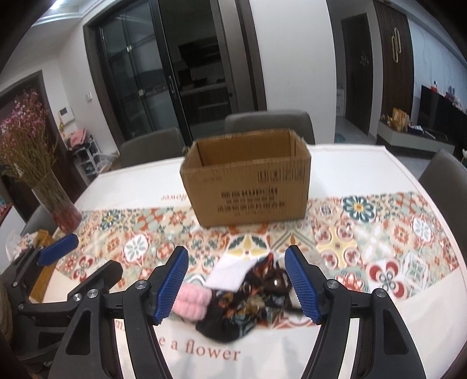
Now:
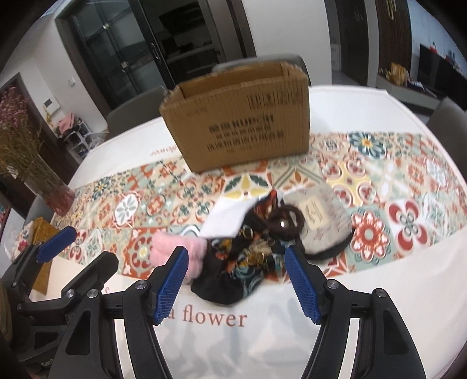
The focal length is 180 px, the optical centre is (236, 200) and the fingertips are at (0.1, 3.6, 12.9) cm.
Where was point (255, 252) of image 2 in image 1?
[252, 304]
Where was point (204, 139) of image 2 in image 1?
[216, 202]
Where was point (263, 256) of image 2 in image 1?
[258, 309]
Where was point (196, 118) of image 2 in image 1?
[211, 184]
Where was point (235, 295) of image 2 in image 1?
[232, 335]
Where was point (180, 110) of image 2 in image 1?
[197, 175]
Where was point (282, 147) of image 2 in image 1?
[282, 213]
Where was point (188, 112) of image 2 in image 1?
[204, 178]
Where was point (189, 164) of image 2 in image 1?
[198, 219]
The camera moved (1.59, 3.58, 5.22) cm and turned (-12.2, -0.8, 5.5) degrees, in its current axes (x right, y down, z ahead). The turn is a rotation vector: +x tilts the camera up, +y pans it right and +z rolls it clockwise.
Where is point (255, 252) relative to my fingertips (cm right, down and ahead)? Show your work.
Match in image 1: (252, 304)
Lens distortion: too large to triangulate
Estimated depth ~ 19.9 cm
Right of the camera = (x - centre x) * depth / focal length = (255 - 236) * 19.9 / 180 = 2.1 cm
Down from the camera = (y - centre y) * depth / focal length = (252 - 200) * 19.9 / 180 = 5.7 cm
From the fingertips = (right, down, depth) - fingertips = (2.1, 5.7, 19.9) - (0.1, 3.6, 12.9) = (2.0, 2.1, 7.0) cm
Between the fingers? no
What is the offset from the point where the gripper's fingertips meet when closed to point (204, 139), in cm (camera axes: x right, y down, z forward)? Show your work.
Match in image 1: (216, 202)
Lens distortion: too large to triangulate
Estimated depth ~ 28.3 cm
Right of the camera ~ -5.2 cm
Down from the camera ~ -10.1 cm
From the fingertips = (right, down, depth) - fingertips = (-5.2, -10.1, 28.3) - (0.1, 3.6, 12.9) = (-5.3, -13.7, 15.4) cm
Between the fingers? no
